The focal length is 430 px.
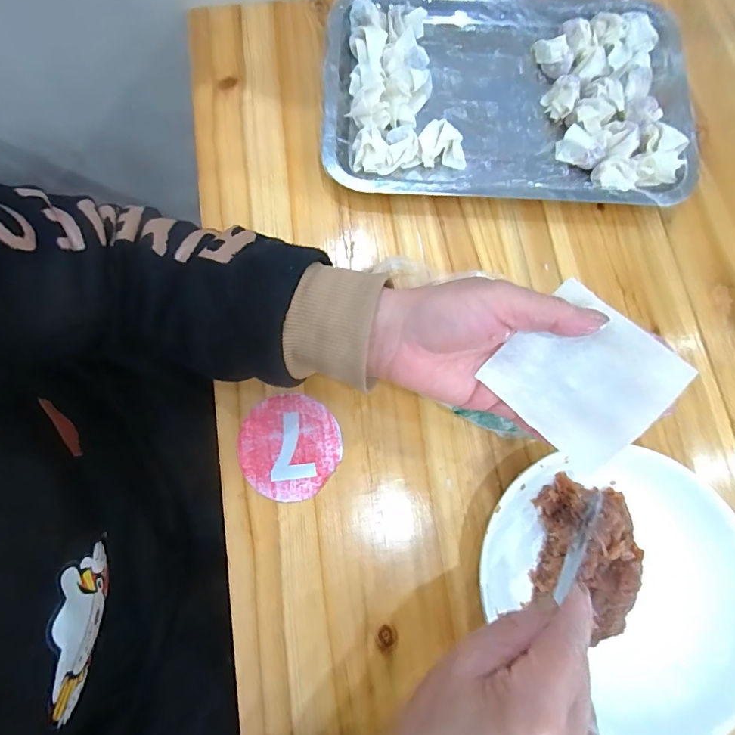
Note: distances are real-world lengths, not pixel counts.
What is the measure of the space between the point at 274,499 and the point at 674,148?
0.414 metres

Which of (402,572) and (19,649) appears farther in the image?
(402,572)

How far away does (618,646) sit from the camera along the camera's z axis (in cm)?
29.6

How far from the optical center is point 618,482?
1.053ft

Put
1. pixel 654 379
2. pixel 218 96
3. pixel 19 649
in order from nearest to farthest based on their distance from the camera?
1. pixel 19 649
2. pixel 654 379
3. pixel 218 96

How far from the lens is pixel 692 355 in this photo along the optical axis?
13.83 inches

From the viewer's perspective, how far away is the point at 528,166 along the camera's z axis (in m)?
0.368

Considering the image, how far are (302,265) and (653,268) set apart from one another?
0.295m

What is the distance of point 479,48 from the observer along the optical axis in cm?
38.0

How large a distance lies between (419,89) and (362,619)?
41.1 centimetres

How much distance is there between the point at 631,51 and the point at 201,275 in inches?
16.19

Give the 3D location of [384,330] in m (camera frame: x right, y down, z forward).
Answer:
(0.008, -0.021, 0.239)

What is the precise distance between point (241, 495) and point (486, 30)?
448mm

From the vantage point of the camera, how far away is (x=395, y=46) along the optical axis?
1.186 feet

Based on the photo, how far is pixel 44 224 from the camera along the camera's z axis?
0.216m

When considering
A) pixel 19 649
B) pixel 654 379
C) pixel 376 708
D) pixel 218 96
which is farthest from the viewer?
pixel 218 96

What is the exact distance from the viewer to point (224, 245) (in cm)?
25.3

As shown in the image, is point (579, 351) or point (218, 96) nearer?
point (579, 351)

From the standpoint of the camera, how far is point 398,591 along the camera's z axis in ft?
0.998

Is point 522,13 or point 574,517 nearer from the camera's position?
point 574,517

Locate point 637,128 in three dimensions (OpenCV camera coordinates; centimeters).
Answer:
(21.9, -19.7, 36.2)

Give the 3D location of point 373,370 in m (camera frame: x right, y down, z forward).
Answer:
(0.002, 0.001, 0.257)

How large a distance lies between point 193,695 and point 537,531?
31.8 centimetres
